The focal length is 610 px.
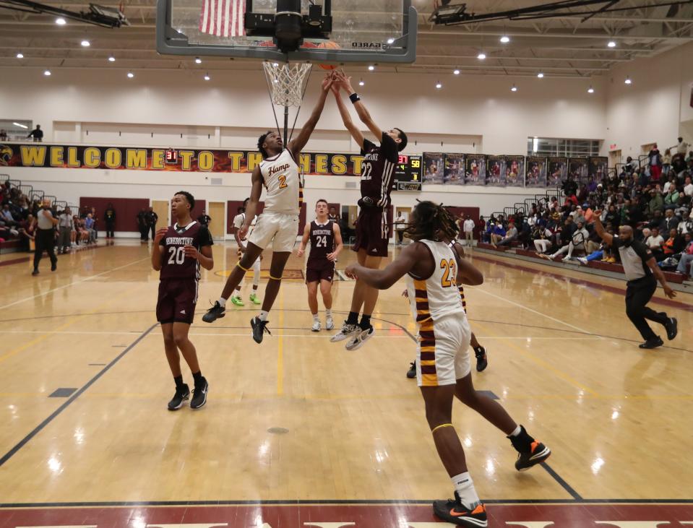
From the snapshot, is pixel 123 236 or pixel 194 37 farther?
pixel 123 236

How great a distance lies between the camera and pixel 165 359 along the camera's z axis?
7508mm

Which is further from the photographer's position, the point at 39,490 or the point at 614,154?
the point at 614,154

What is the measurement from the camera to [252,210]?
5566 mm

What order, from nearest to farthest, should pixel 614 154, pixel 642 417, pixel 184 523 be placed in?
pixel 184 523, pixel 642 417, pixel 614 154

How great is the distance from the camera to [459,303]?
3846 millimetres

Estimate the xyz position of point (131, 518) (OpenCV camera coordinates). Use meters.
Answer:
(-1.23, 1.46, 3.47)

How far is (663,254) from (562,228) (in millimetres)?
7186

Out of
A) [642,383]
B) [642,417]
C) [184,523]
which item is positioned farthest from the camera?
[642,383]

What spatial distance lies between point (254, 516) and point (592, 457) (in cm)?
261

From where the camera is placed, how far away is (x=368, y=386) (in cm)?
649

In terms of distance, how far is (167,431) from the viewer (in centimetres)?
497

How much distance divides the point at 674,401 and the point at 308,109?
94.8ft

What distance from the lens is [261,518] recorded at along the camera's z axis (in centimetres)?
353

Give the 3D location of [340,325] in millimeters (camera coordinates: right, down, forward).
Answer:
(-97, 1029, 10188)

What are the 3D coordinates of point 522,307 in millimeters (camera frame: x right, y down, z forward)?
(3631, 897, 12570)

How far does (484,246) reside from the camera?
104ft

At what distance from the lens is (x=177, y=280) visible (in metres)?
5.46

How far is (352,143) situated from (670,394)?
28701 mm

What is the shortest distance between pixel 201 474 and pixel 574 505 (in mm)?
2430

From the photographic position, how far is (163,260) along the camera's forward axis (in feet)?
18.0

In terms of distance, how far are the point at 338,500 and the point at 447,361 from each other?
43.7 inches
